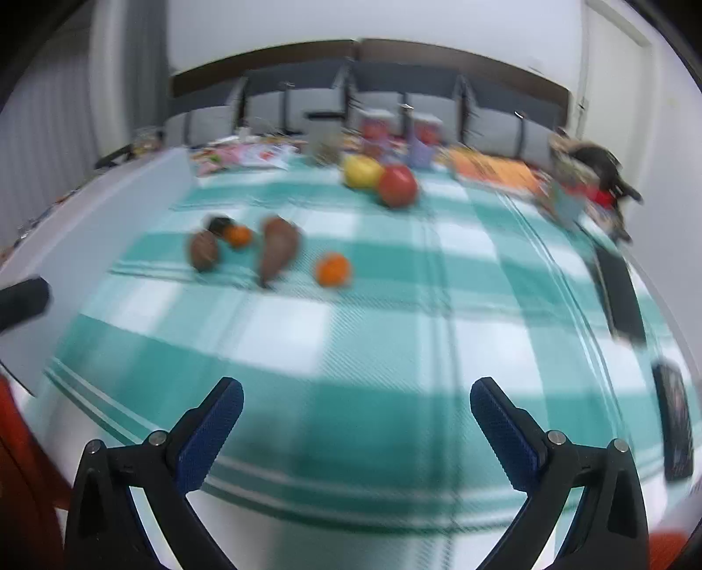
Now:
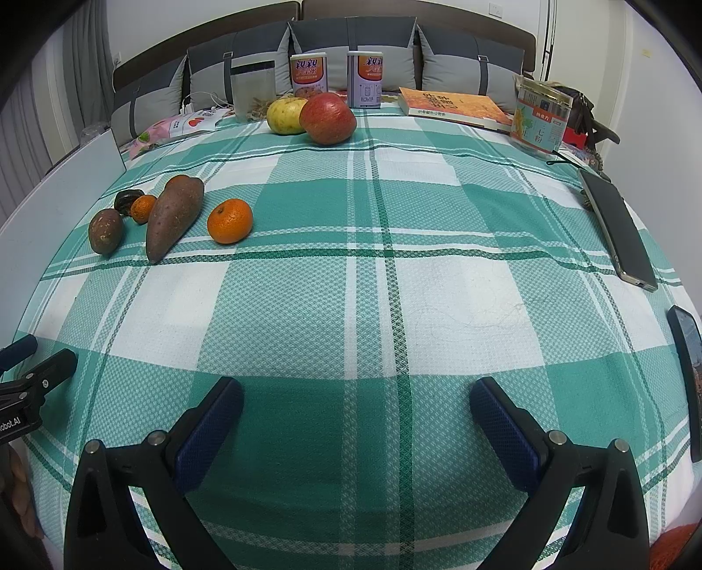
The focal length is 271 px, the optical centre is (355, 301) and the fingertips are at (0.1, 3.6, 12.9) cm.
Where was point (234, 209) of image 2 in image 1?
[340, 263]
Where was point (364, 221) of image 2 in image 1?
[428, 281]
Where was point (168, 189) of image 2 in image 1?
[275, 231]
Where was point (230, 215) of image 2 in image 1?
[336, 267]
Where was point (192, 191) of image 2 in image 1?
[295, 237]
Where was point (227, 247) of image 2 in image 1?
[329, 291]
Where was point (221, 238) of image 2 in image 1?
[326, 283]
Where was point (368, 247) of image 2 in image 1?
[432, 302]
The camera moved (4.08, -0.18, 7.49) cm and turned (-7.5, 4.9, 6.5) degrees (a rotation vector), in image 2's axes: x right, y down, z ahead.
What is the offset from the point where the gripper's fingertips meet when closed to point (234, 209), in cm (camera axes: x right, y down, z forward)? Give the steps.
Match in image 1: (340, 263)
Lens distortion: too large to triangulate
Depth by eye ~ 15.8 cm
Right of the camera ~ -7.9 cm
Down from the camera ~ -6.1 cm
From the fingertips = (right, down, depth) - fingertips = (-7.9, -6.1, 15.8) - (0.1, 3.6, 12.9) = (-8.0, -9.7, 2.9) cm
Between the fingers? no
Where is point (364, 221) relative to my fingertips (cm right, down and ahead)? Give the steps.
Match in image 1: (428, 281)
Lens distortion: too large to triangulate
Depth by eye ~ 18.1 cm
Right of the camera ~ 0.7 cm
Down from the camera ~ -5.5 cm
From the fingertips = (right, down, depth) - fingertips = (0.7, -5.5, 18.1) - (0.1, 3.6, 12.9) = (0.6, -9.1, 5.2) cm
Between the fingers? no
